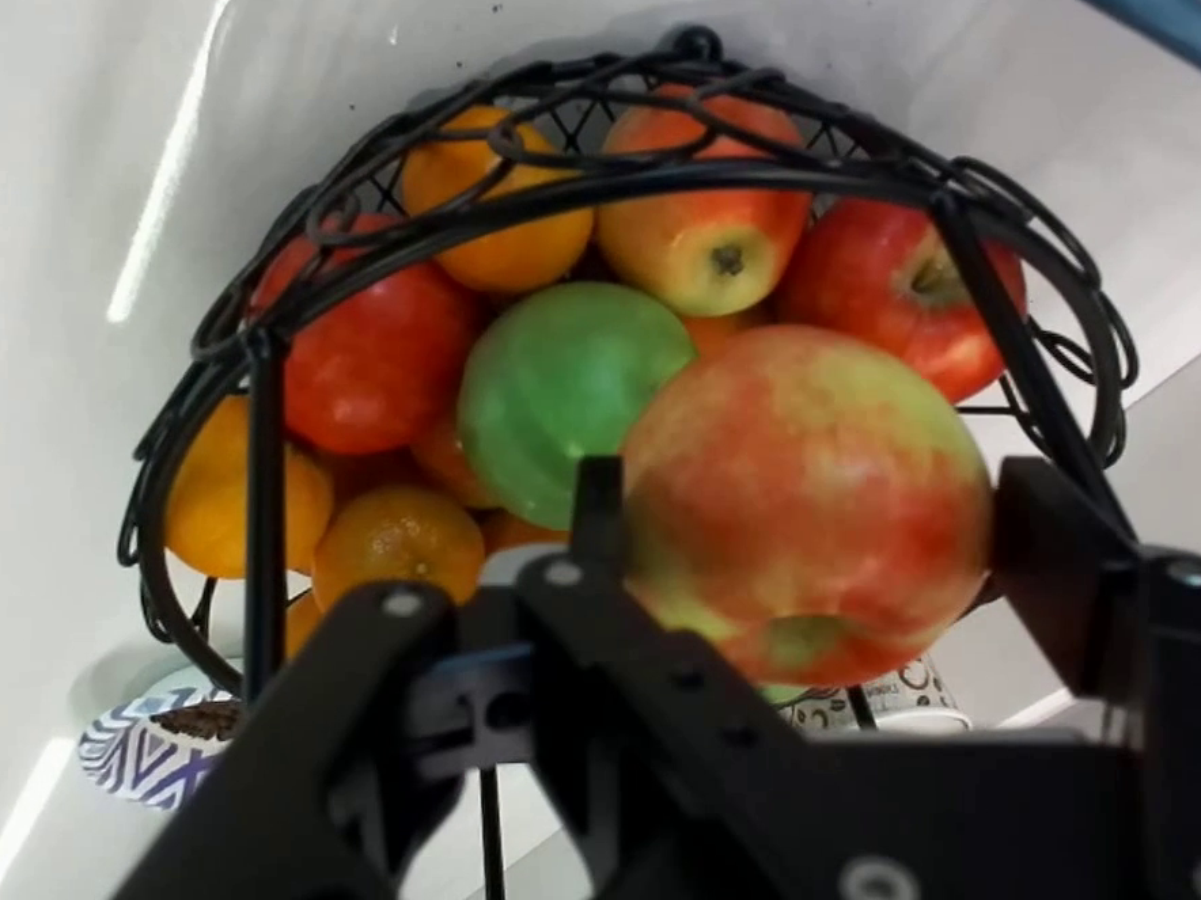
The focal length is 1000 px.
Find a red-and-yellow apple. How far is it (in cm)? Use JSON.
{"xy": [872, 287], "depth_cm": 27.2}
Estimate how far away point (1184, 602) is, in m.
0.12
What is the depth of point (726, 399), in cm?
16.2
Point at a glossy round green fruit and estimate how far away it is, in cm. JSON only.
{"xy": [578, 354], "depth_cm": 25.7}
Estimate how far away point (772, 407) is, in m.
0.16
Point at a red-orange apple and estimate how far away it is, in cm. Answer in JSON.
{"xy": [807, 481], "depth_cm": 15.0}
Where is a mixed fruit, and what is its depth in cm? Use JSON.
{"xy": [698, 297], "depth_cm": 28.3}
